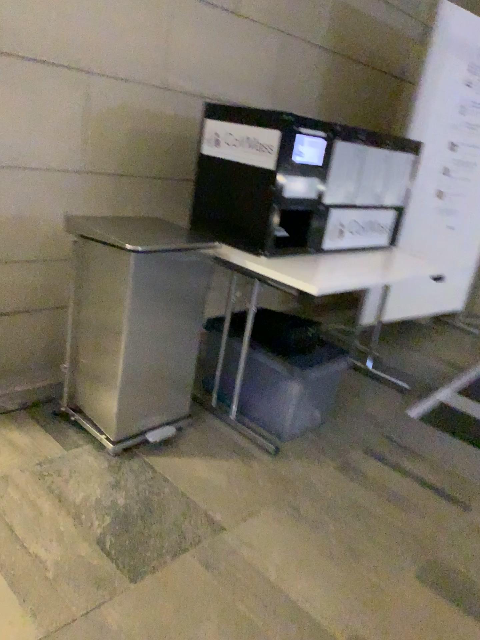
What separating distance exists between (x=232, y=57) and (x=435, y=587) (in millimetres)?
2369

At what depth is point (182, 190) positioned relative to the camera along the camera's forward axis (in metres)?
2.65

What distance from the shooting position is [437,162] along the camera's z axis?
9.98 ft

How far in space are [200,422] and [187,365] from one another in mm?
334

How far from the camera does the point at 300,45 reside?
112 inches

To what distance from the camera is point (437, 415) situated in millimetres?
2594

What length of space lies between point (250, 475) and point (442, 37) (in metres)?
2.70

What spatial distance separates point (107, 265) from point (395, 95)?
2736 millimetres

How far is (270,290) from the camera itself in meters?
3.48

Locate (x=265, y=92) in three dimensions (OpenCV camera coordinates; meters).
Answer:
(0.14, -1.16, 2.79)

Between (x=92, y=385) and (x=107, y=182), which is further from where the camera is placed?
(x=107, y=182)

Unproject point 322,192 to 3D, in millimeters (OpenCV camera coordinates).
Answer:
(320, -463, 2033)

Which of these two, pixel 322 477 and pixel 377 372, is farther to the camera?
pixel 377 372

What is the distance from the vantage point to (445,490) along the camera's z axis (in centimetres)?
202

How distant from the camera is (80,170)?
2225mm

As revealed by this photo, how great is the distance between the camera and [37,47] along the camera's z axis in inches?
76.6

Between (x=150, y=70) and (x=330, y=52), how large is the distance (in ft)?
4.07

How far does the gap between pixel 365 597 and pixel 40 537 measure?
3.00 ft

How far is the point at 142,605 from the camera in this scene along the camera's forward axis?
4.34ft

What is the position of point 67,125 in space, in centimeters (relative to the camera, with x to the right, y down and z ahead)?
(-69, -75, 212)

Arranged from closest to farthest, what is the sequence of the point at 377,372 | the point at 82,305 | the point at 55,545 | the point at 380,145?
1. the point at 55,545
2. the point at 82,305
3. the point at 380,145
4. the point at 377,372

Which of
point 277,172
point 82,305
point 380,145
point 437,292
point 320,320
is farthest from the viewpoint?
point 320,320
